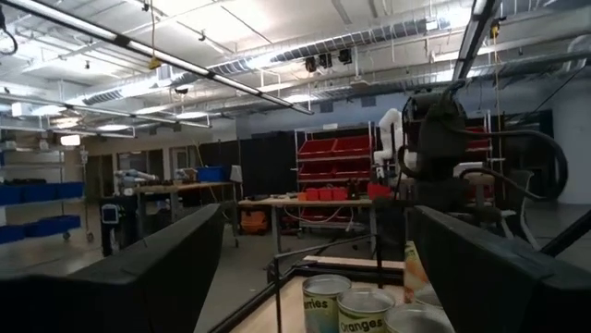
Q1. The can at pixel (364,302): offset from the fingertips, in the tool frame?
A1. 7 cm right, then 20 cm down, then 17 cm forward

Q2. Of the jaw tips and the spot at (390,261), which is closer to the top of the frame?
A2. the jaw tips

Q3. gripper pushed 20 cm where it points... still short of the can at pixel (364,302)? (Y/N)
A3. N

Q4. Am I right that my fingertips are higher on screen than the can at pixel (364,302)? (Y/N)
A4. Y

